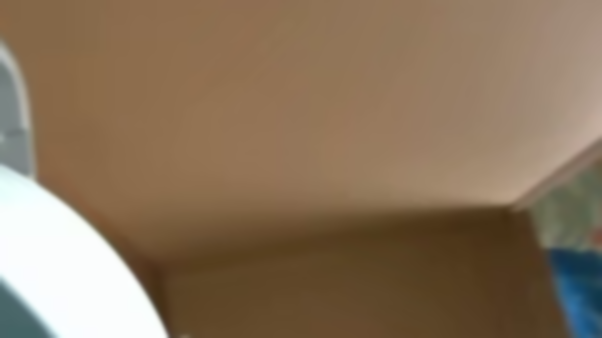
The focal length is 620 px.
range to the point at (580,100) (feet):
2.7
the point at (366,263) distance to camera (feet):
4.2
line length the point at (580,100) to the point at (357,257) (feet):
1.9
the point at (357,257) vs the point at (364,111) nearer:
point at (364,111)
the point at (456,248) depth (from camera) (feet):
4.2
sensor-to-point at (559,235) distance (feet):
8.9
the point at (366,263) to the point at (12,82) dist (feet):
3.3
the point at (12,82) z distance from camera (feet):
1.1
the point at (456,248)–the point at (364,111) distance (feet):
2.1
